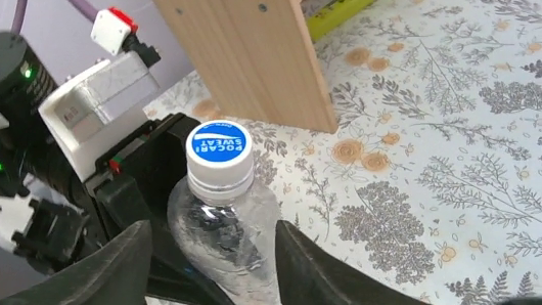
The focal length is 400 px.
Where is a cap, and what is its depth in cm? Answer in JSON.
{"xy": [219, 145], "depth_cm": 17.4}
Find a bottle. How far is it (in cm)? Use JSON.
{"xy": [223, 214], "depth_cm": 19.7}
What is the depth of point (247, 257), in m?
0.212
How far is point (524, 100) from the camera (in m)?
0.464
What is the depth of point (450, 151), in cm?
46.8
